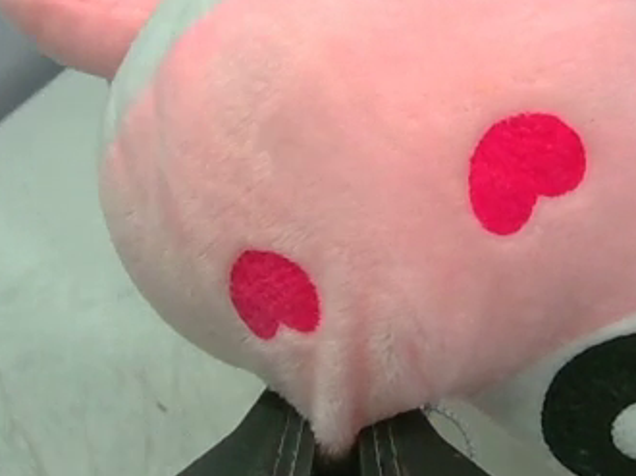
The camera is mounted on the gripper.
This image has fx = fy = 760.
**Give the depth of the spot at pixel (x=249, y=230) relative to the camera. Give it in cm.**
10.2 cm.

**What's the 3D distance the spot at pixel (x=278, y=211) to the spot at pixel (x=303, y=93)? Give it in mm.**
Close to 15 mm.

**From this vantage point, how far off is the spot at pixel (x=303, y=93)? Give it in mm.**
About 97 mm.

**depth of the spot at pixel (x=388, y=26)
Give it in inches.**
The camera is 3.7 in from the spot at pixel (x=388, y=26).

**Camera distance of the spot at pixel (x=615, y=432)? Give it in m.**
Around 0.108 m.

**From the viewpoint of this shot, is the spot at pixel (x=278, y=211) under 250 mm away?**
yes

